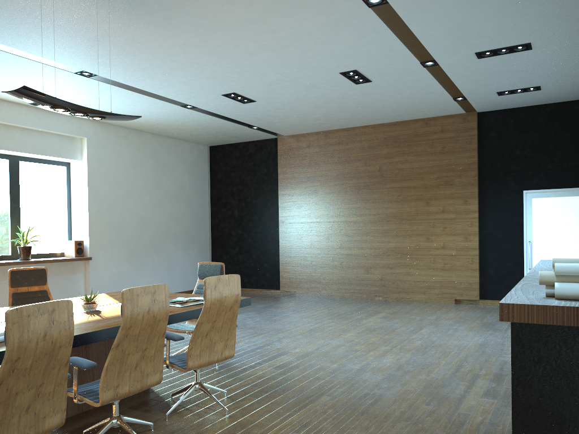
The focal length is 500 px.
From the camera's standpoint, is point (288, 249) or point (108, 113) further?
point (288, 249)

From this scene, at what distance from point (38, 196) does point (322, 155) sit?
5812mm

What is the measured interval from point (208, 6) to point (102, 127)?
5.78 m

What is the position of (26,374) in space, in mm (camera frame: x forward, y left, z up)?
(2476, 1301, -667)

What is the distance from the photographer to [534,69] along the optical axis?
7116 millimetres

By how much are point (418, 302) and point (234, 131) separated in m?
5.36

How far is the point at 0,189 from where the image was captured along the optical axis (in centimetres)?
870

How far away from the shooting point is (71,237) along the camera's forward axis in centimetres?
989

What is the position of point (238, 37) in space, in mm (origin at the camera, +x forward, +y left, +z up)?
(5751, 581, 2334)

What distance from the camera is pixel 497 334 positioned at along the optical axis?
694 cm

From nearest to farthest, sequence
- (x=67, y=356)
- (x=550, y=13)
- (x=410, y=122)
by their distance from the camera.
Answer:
(x=67, y=356) → (x=550, y=13) → (x=410, y=122)

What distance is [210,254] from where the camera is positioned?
12.9 meters

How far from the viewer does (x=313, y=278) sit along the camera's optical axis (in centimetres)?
1134

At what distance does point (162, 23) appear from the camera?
535 centimetres

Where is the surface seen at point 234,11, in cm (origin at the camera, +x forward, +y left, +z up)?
(508, 56, 233)

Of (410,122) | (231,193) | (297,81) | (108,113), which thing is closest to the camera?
(108,113)

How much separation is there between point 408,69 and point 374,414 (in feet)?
16.2

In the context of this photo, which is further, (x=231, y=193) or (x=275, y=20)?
(x=231, y=193)

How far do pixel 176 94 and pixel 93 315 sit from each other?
16.1 feet

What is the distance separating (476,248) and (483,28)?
4.93 meters

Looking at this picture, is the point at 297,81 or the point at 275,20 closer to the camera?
the point at 275,20

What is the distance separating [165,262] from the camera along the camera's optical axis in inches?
452

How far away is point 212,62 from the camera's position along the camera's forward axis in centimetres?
659
